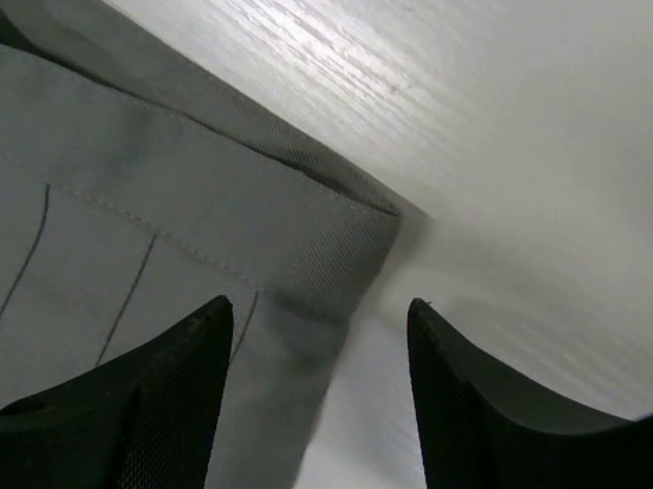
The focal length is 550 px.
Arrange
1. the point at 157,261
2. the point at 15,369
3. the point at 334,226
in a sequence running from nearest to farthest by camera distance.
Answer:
the point at 334,226 < the point at 157,261 < the point at 15,369

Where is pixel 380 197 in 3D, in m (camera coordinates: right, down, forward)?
(0.016, -0.014, 0.164)

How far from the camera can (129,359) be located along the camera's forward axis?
0.100 metres

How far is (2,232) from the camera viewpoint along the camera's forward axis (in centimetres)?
20.3

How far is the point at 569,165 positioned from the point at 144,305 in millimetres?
146

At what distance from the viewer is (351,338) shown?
179 mm

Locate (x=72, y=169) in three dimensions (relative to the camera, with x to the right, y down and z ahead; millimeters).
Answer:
(-87, -26, 187)

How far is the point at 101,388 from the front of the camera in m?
0.086

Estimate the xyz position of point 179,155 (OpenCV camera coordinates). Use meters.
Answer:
(-0.047, -0.029, 0.176)

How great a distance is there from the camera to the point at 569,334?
0.157m

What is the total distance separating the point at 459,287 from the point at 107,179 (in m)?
0.122

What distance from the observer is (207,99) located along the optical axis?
174 mm

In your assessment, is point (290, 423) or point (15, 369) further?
point (15, 369)

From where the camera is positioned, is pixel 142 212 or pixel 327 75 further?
pixel 142 212

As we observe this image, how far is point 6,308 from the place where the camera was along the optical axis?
209mm

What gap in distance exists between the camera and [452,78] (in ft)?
0.498

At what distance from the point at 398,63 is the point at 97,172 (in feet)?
0.349

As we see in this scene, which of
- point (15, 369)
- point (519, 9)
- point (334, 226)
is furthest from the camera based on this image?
point (15, 369)

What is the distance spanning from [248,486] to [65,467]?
0.516 ft

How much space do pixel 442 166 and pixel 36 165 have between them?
5.45 inches

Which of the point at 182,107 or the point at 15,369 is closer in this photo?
the point at 182,107

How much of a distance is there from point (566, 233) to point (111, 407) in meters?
0.126

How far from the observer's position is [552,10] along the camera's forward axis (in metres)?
0.140
